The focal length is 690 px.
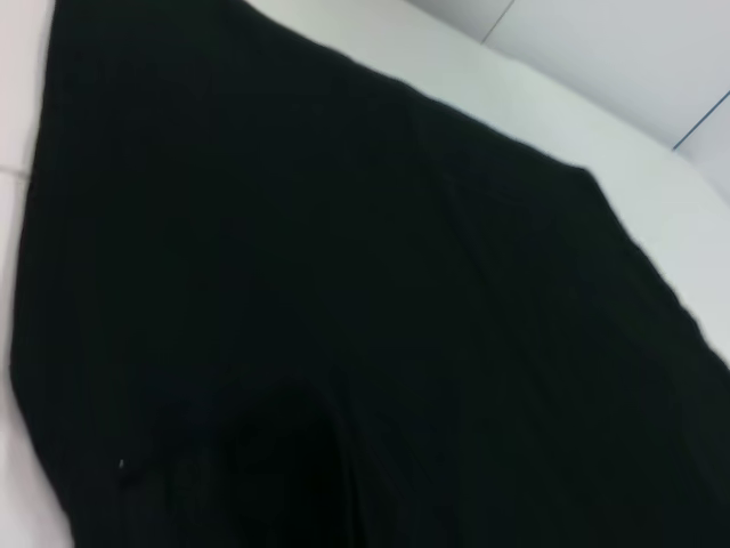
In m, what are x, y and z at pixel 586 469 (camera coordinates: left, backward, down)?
(-0.113, -0.346, 0.095)

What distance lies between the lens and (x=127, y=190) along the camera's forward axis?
30.5 cm

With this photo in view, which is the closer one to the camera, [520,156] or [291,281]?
[291,281]

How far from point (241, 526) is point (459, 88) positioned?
540 mm

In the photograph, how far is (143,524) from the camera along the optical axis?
0.205 meters

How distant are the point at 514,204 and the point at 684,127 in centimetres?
66.1

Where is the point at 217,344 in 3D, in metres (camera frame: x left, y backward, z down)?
(0.054, -0.270, 0.026)

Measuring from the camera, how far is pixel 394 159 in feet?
1.559

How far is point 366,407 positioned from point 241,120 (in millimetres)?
195

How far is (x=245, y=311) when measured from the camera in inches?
11.50

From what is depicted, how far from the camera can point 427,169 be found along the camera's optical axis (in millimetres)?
495

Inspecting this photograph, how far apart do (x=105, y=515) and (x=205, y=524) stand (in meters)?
0.030

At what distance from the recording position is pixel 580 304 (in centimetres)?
47.3

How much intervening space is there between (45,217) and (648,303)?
438 mm

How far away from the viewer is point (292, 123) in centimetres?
43.1

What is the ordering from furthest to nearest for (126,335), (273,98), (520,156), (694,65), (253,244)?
(694,65) > (520,156) > (273,98) > (253,244) > (126,335)

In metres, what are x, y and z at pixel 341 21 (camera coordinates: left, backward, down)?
(0.014, -0.623, -0.228)

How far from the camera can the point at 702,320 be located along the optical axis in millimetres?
581

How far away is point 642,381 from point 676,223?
361mm

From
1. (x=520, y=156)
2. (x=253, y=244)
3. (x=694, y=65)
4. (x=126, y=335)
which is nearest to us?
(x=126, y=335)

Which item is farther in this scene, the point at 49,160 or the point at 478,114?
the point at 478,114

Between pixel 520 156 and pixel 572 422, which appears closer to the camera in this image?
pixel 572 422

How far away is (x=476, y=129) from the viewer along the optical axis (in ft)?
1.994
